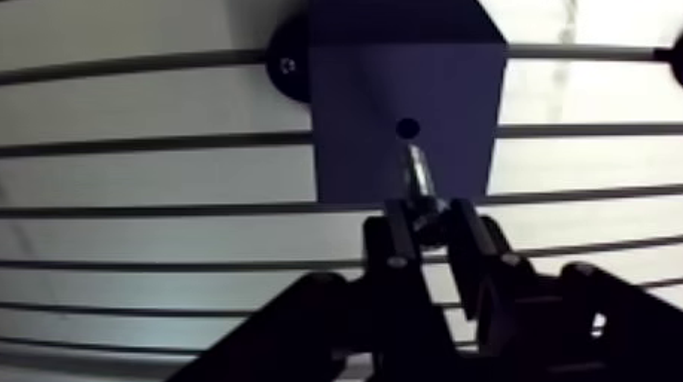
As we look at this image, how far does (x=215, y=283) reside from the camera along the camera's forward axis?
38.1 cm

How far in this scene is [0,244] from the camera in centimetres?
35.6

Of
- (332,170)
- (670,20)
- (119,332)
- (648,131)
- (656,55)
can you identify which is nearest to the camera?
(332,170)

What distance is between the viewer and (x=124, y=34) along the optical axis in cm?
26.3

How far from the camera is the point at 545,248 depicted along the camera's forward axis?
14.79 inches

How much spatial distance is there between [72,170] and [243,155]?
10.8cm

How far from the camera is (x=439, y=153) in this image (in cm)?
23.0

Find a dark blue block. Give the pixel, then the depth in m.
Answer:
[406,61], 0.204 m

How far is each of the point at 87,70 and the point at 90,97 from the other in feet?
0.05

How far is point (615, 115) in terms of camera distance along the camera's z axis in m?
0.30

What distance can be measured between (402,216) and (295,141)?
0.16 metres

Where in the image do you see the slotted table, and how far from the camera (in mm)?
(73,104), 288 mm

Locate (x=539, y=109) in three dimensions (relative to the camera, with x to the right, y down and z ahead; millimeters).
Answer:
(109, -44, 299)

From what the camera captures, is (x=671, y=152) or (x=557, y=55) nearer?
(x=557, y=55)

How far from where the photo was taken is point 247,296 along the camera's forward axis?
15.34 inches

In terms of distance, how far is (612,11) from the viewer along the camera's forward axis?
0.26 m

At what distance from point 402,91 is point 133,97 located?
0.505 ft

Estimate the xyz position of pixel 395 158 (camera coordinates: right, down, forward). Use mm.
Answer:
(22, -13, 231)
